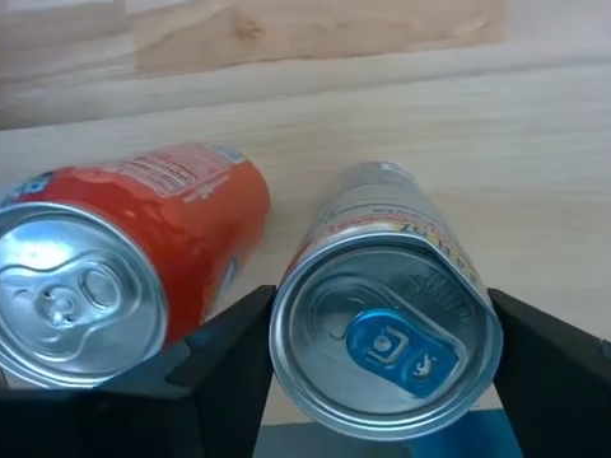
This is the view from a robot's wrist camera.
(1) What's the depth of the silver can at pixel (386,328) in this frame?
A) 92 mm
B) 61 mm
C) 40 mm
Solution: A
(2) Are my finger tips less than 200 mm off from the orange can at pixel (96,269)?
A) No
B) Yes
Solution: B
